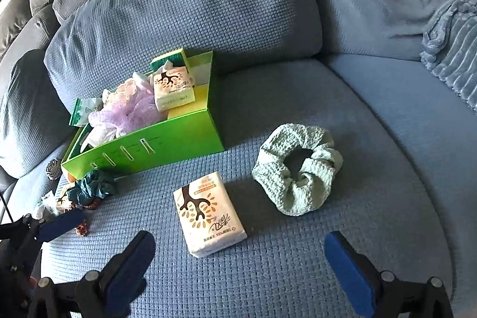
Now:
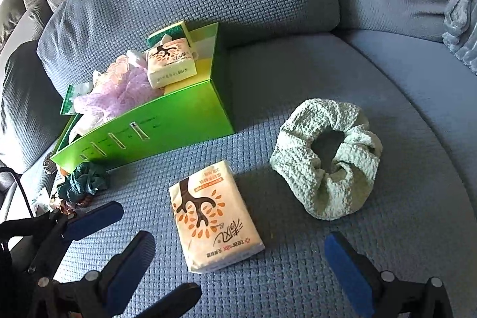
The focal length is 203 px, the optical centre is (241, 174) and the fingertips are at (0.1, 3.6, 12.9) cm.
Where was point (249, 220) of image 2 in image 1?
[235, 215]
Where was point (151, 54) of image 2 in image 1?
[156, 80]
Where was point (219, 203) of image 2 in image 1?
[213, 203]
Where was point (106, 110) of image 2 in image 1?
[118, 127]
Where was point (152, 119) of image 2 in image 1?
[158, 137]
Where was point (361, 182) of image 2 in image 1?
[320, 187]
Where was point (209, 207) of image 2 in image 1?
[205, 205]
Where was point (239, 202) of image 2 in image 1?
[227, 202]
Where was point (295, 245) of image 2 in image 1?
[270, 235]
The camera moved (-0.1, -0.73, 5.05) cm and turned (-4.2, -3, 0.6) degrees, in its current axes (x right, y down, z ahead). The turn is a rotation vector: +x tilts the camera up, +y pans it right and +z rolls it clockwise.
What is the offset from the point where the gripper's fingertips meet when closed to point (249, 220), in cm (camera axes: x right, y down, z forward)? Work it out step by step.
In image 1: (235, 215)
Lens distortion: small
Corrected for the turn = (235, 215) rotated by (4.2, 3, -0.6) degrees = (246, 200)
Shift in y = 200 − 220 = -20 px
Pixels from centre = 200 − 174 = 26 px
Depth = (focal length × move down − pixels from centre × move ahead) ÷ shift = (203 × (-0.73) − 26 × 5.05) ÷ (-20) = (-148.19 − 131.3) ÷ (-20) = -279.49 ÷ (-20) = 14.0 cm
Right of the camera = (x − centre x) × depth ÷ focal length = (249 − 241) × 14.0 ÷ 203 = 0.6 cm
Down from the camera = (y − centre y) × depth ÷ focal length = (220 − 174) × 14.0 ÷ 203 = 3.2 cm
From the fingertips = (right, down, depth) − fingertips = (0.6, 3.2, 14.0) − (0.1, 3.6, 12.9) = (0.5, -0.4, 1.1) cm
Between the fingers? maybe
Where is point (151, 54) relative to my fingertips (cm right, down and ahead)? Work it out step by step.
In image 1: (156, 80)
Lens distortion: too large to triangulate
Depth ≈ 20.2 cm
Right of the camera ≈ -11.2 cm
Down from the camera ≈ -15.0 cm
From the fingertips = (right, down, depth) − fingertips = (-11.2, -15.0, 20.2) − (0.1, 3.6, 12.9) = (-11.3, -18.6, 7.3) cm
Between the fingers? no
